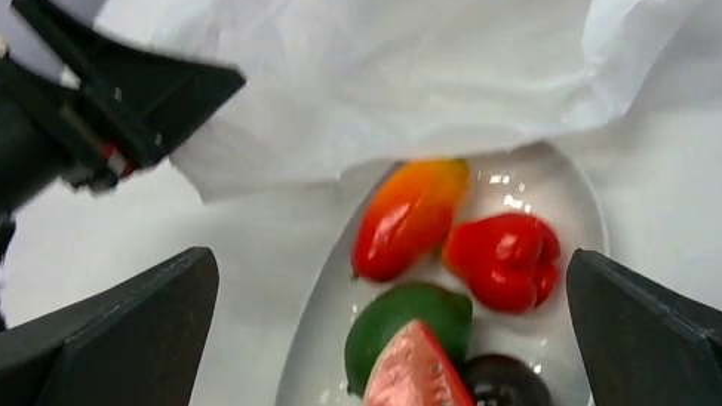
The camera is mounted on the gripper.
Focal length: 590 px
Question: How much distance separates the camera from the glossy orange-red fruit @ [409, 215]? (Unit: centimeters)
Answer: 37.2 cm.

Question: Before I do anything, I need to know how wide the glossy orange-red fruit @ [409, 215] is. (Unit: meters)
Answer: roughly 0.053 m

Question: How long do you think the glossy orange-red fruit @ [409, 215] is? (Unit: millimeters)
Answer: Looks like 88 mm.

